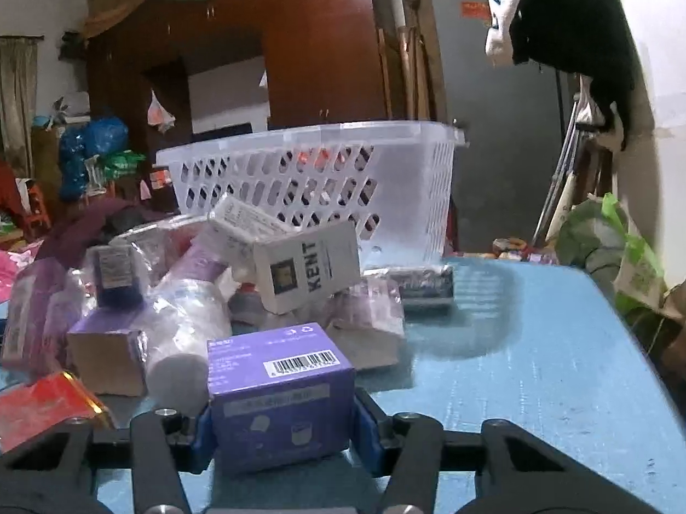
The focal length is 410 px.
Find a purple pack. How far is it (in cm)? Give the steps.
Pixel: (283, 386)
Edge pixels: (212, 408), (353, 385)
Apparent size = sqrt((353 - 212)^2 + (408 - 385)^2) = 143 px
True size: about 4.2 cm
Distance = focal length * true size / apparent size = 410 * 4.2 / 143 = 12.0 cm
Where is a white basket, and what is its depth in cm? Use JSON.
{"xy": [380, 174], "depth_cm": 28.0}
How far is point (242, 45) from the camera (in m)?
2.582
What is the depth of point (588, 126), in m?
0.953
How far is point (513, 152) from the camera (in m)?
2.179
